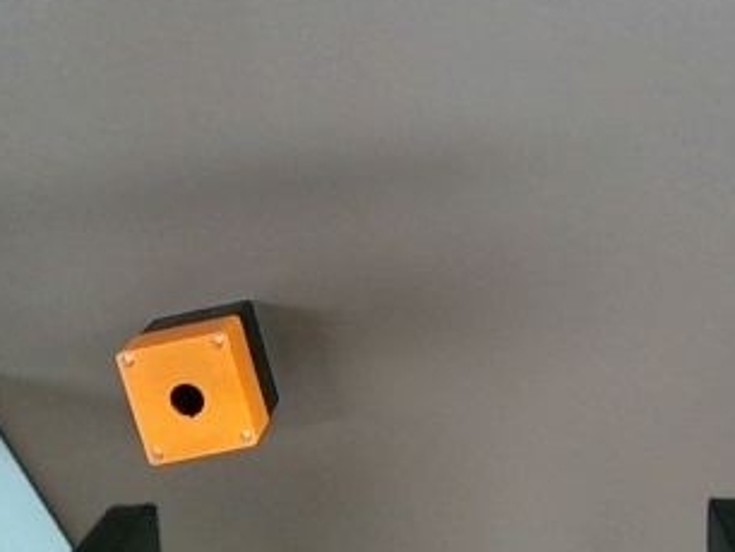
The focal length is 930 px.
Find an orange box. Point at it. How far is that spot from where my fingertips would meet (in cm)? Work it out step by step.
Where the fingertips would meet: at (434, 517), depth ≈ 16.4 cm
Orange box: at (198, 380), depth ≈ 57.5 cm
Forward = object depth - fingertip depth = 57.5 - 16.4 = 41.1 cm
Right of the fingertips ≈ -17.4 cm
Down from the fingertips ≈ 6.5 cm
Total distance = √(forward² + right² + down²) = √(41.1² + (-17.4)² + 6.5²) = 45.1 cm
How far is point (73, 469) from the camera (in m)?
0.655
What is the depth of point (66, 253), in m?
0.624
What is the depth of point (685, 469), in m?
0.654
